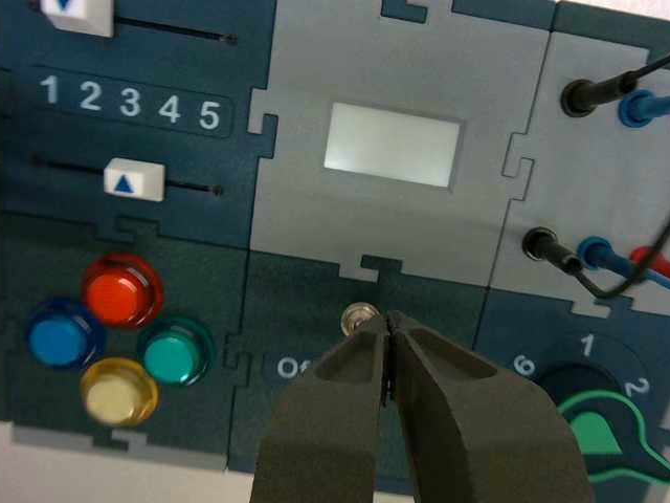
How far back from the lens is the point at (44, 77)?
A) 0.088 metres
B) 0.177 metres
B

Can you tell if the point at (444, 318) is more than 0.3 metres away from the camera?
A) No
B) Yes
A

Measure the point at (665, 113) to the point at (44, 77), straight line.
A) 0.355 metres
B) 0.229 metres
B

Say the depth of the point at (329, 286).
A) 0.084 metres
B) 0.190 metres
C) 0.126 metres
B

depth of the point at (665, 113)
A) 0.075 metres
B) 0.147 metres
B

